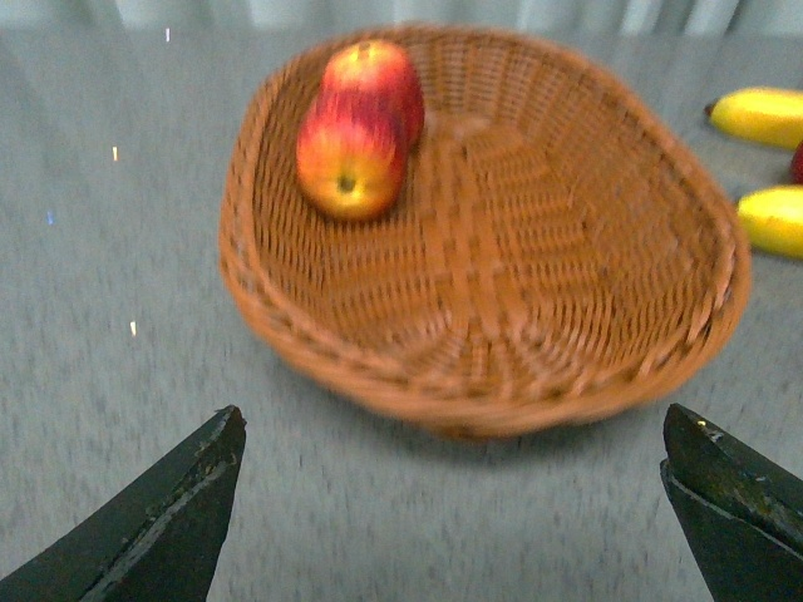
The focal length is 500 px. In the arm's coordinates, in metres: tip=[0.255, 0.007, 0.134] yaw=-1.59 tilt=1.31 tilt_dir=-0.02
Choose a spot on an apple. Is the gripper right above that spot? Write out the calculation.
Apple: pixel (372, 65)
Spot straight below the gripper: (421, 587)
Gap right in the image ≈ -0.027 m
Gap up in the image ≈ 0.271 m
Image right, in the arm's axes = (cos(yaw), sin(yaw)) = (cos(-1.59), sin(-1.59)) = (-0.019, -1.000)
Image up, in the arm's axes = (-sin(yaw), cos(yaw)) = (1.000, -0.019)
Move = gap right × image right + gap up × image up = -0.027 × (-0.019, -1.000) + 0.271 × (1.000, -0.019) = (0.272, 0.022) m
Goal = tip + move = (0.255, 0.007) + (0.272, 0.022) = (0.527, 0.029) m
Length of the move = √(0.272² + 0.022²) = 0.273 m
Lined up (within 0.02 m)? 0.273 ≥ 0.02, so no
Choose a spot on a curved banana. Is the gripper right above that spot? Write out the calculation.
Curved banana: pixel (765, 116)
Spot straight below the gripper: (421, 587)
Gap right in the image ≈ 0.275 m
Gap up in the image ≈ 0.320 m
Image right, in the arm's axes = (cos(yaw), sin(yaw)) = (cos(-1.59), sin(-1.59)) = (-0.019, -1.000)
Image up, in the arm's axes = (-sin(yaw), cos(yaw)) = (1.000, -0.019)
Move = gap right × image right + gap up × image up = 0.275 × (-0.019, -1.000) + 0.320 × (1.000, -0.019) = (0.315, -0.281) m
Goal = tip + move = (0.255, 0.007) + (0.315, -0.281) = (0.570, -0.274) m
Length of the move = √(0.315² + (-0.281)²) = 0.422 m
Lined up (within 0.02 m)? 0.422 ≥ 0.02, so no
